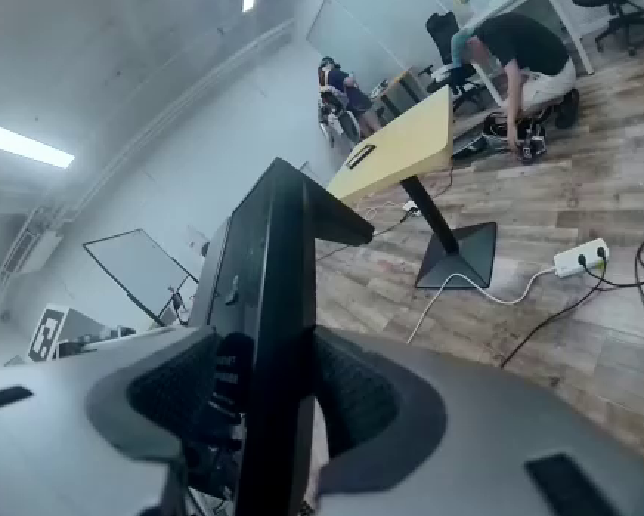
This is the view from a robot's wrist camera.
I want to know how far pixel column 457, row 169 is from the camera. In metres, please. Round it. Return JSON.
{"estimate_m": 1.7}
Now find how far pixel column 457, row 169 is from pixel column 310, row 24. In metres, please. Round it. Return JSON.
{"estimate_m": 3.6}
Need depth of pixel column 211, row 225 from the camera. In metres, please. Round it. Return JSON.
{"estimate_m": 3.2}
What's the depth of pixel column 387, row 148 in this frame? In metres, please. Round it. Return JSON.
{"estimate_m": 0.8}
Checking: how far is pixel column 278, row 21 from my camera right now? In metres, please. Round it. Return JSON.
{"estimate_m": 2.7}
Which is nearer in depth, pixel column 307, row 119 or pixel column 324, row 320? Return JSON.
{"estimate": "pixel column 324, row 320"}
